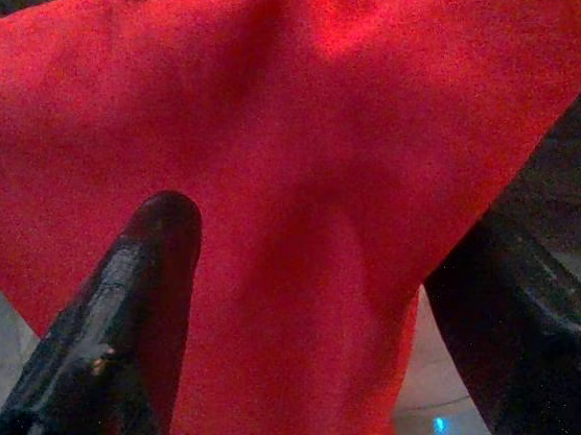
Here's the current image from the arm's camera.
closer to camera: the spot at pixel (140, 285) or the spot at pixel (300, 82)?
spot at pixel (140, 285)
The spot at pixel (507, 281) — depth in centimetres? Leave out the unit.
6.7
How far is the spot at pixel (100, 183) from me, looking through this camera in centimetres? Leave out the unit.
12.1
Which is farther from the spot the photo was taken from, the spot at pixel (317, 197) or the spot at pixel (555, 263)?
spot at pixel (317, 197)
